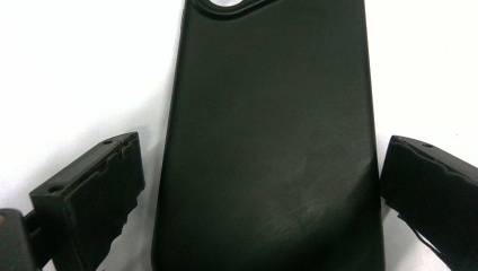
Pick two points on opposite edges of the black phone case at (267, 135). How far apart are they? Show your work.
Real span ~ 10.4 cm
Edge pixels: (168, 135), (373, 135)
Span in pixels = 373 - 168 = 205 px
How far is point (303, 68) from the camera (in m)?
0.132
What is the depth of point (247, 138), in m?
0.122
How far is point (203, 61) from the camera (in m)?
0.133
